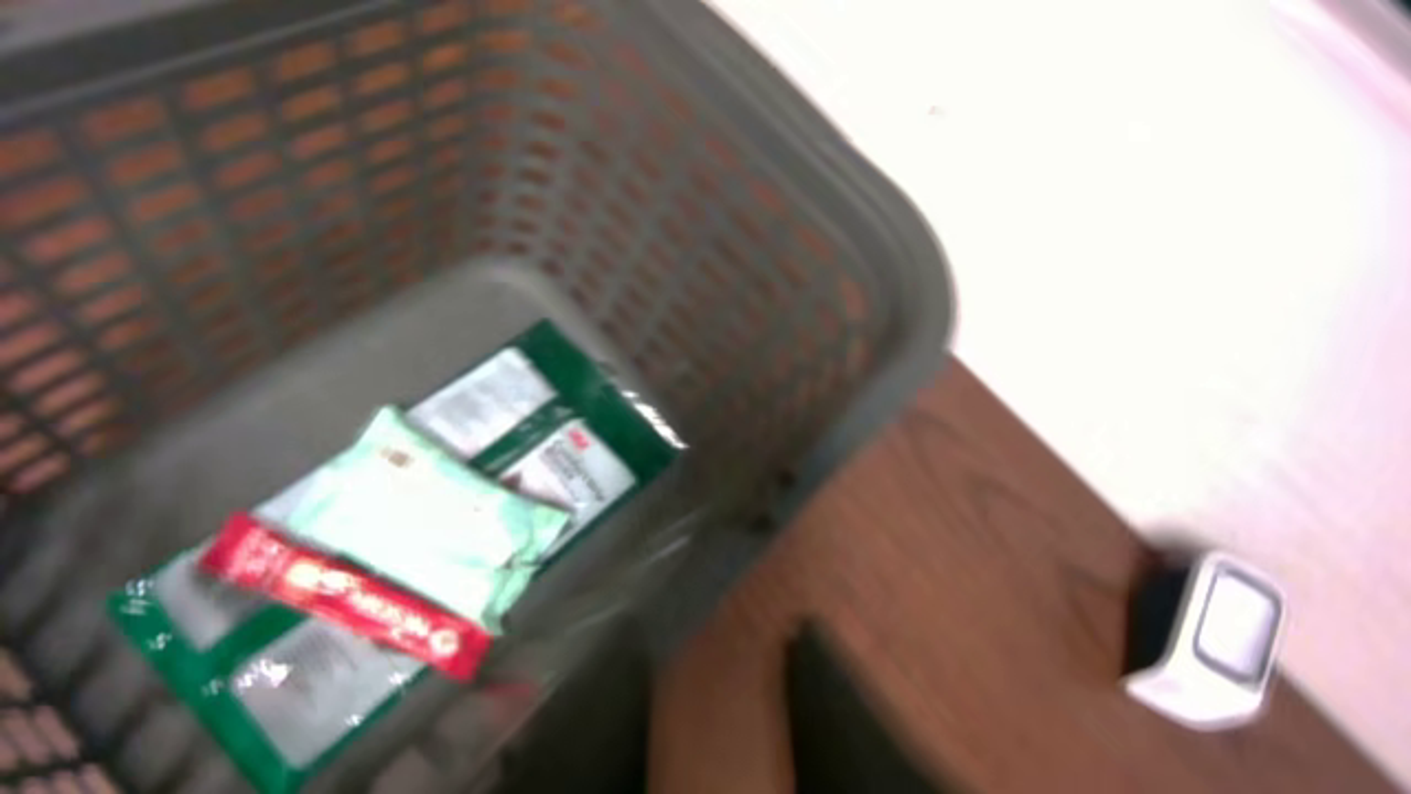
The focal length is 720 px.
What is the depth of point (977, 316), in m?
0.639
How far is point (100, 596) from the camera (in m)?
0.370
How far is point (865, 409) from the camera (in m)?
0.275
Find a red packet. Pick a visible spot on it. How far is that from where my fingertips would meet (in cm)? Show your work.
Where the fingertips would meet: at (702, 651), depth ≈ 9.5 cm
Red packet: at (252, 554), depth ≈ 39.1 cm
Forward = object depth - fingertip depth = 39.1 - 9.5 = 29.6 cm
Right of the fingertips ≈ -25.1 cm
Down from the fingertips ≈ 5.3 cm
Distance = √(forward² + right² + down²) = √(29.6² + (-25.1)² + 5.3²) = 39.2 cm
